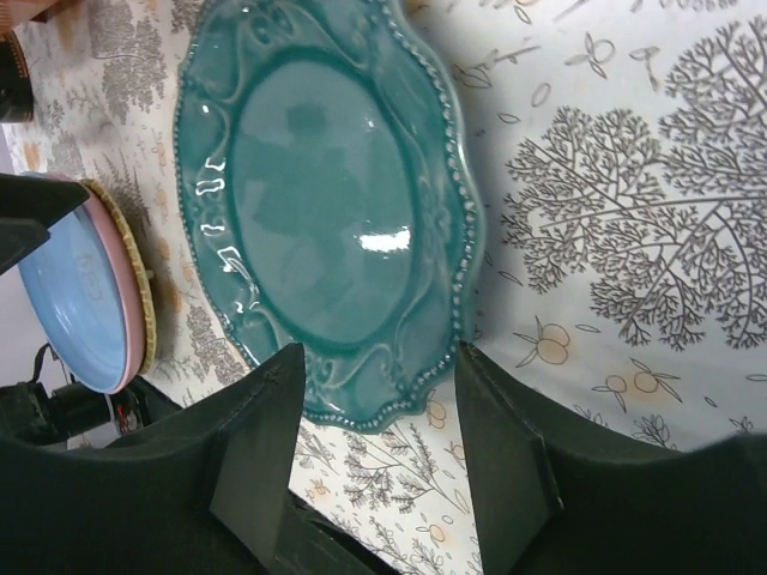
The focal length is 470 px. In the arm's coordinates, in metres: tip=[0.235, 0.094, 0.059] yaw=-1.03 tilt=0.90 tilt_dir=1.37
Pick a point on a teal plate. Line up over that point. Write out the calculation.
Teal plate: at (333, 222)
Going straight down, the gripper lands at: (430, 330)
Error right in the picture ≈ -0.066 m
Error up in the picture ≈ 0.029 m
Picture right, in the arm's axes = (cos(yaw), sin(yaw)) = (cos(-1.03), sin(-1.03)) = (0.515, -0.857)
Picture up, in the arm's axes = (-sin(yaw), cos(yaw)) = (0.857, 0.515)
Move = error right * picture right + error up * picture up = -0.066 * (0.515, -0.857) + 0.029 * (0.857, 0.515) = (-0.009, 0.071) m
New position = tip + move = (0.235, 0.094) + (-0.009, 0.071) = (0.226, 0.165) m
Length of the move = sqrt((-0.009)^2 + 0.071^2) = 0.072 m
Lined up already (within 0.02 m)? 0.072 >= 0.02, so no
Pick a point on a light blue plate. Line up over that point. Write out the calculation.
Light blue plate: at (67, 276)
Going straight down, the gripper lands at: (430, 330)
Error right in the picture ≈ -0.427 m
Error up in the picture ≈ -0.058 m (measured in the arm's xy plane; from this camera angle, the point appears above the landing spot)
Picture right, in the arm's axes = (cos(yaw), sin(yaw)) = (cos(-1.03), sin(-1.03)) = (0.515, -0.857)
Picture up, in the arm's axes = (-sin(yaw), cos(yaw)) = (0.857, 0.515)
Move = error right * picture right + error up * picture up = -0.427 * (0.515, -0.857) + (-0.058) * (0.857, 0.515) = (-0.270, 0.336) m
New position = tip + move = (0.235, 0.094) + (-0.270, 0.336) = (-0.035, 0.430) m
Length of the move = sqrt((-0.270)^2 + 0.336^2) = 0.431 m
Lined up already (within 0.02 m)? 0.431 >= 0.02, so no
